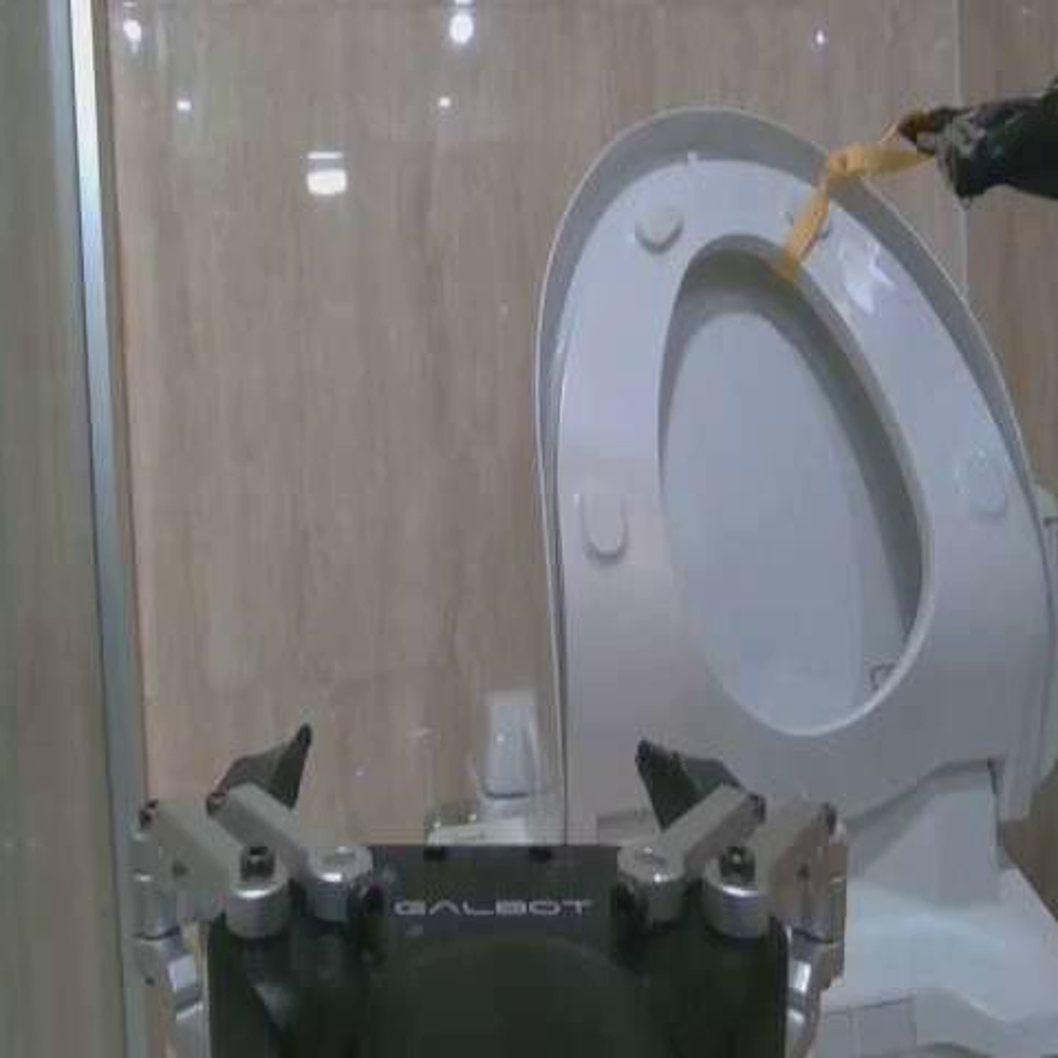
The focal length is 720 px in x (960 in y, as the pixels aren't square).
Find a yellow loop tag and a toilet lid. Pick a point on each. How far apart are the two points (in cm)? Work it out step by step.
Yellow loop tag: at (840, 170), depth ~ 59.7 cm
Toilet lid: at (801, 583), depth ~ 59.9 cm
Gap across the image ~ 26.2 cm
Depth gap = 59.9 - 59.7 = 0.2 cm
Straight-line distance = sqrt(gap across the image**2 + depth gap**2) = sqrt(26.2**2 + 0.2**2) = 26.2 cm
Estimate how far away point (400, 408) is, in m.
0.866
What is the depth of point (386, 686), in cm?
85.6
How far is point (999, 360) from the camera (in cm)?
89.9
